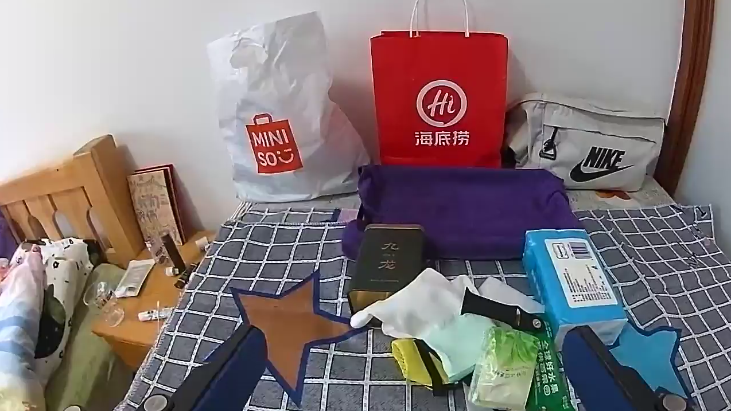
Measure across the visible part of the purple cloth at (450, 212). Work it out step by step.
Actual span ≈ 34.2 cm
Edge pixels: (359, 212), (573, 214)
Apparent span = √((573 − 359)² + (214 − 212)²) = 214 px
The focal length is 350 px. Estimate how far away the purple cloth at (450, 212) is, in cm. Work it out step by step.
Depth = focal length × actual span / apparent span = 350 × 34.2 / 214 = 55.9 cm
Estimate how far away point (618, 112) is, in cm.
58.8
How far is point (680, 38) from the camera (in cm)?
57.6
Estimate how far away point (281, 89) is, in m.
0.470
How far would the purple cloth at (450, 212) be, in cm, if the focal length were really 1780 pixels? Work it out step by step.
Depth = focal length × actual span / apparent span = 1780 × 34.2 / 214 = 284.5 cm
